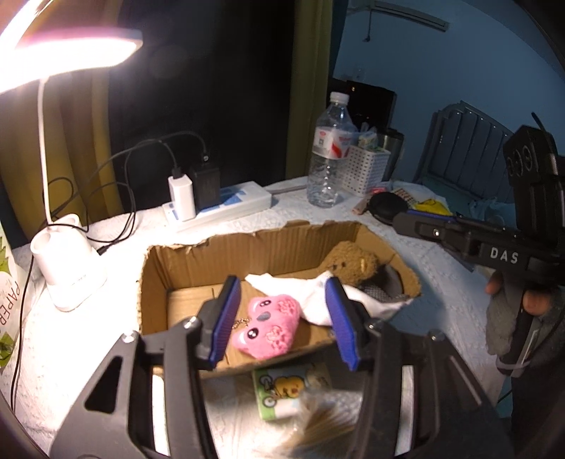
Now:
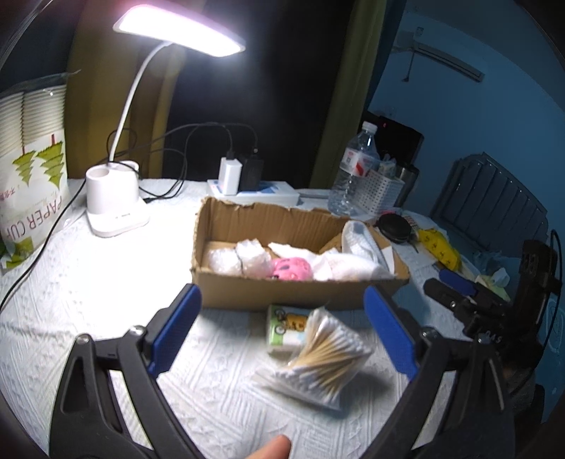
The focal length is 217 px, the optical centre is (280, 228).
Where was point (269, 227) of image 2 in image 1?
[236, 259]
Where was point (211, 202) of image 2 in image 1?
[157, 252]
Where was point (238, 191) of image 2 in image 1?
[197, 211]
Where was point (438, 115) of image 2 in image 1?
[407, 70]
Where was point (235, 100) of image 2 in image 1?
[184, 99]
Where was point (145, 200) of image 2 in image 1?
[99, 250]
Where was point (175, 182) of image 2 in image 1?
[128, 217]
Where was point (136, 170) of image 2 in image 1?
[76, 224]
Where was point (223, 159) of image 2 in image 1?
[170, 179]
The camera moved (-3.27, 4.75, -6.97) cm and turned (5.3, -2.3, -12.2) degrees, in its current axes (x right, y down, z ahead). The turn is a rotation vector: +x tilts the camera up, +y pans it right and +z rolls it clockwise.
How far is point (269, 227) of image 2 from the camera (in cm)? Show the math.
In image 1: (236, 259)
Lens distortion: small
With the camera's turn undone = (236, 259) rotated by (-5.3, 2.3, 12.2) degrees = (237, 270)
Shift in y = 270 - 227 = 43 px
Pixels from centre = 270 - 228 = 42 px
Depth = (focal length * move down - pixels from centre * move ahead) / shift = (217 * 4.75 - 42 * (-6.97)) / 43 = (1030.75 - (-292.74)) / 43 = 1323.49 / 43 = 30.8 cm
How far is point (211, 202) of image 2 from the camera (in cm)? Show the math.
In image 1: (157, 252)
Lens distortion: too large to triangulate
Estimated depth: about 26.6 cm
